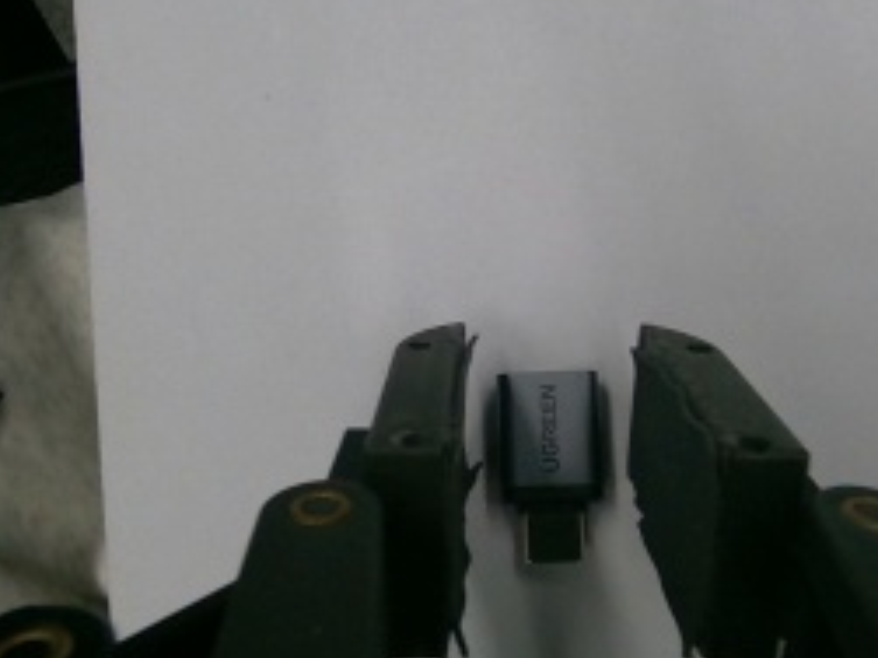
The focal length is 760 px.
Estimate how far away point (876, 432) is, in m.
0.110
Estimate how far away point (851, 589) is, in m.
0.055
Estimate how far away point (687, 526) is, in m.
0.075
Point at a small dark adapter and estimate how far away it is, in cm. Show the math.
Position in the image: (543, 400)
Edges: (549, 372), (549, 561)
Span in pixels = 561 - 372 = 189 px
Physical span ≈ 2.6 cm
Depth = focal length * physical span / span in pixels = 760 * 2.6 / 189 = 10.5 cm
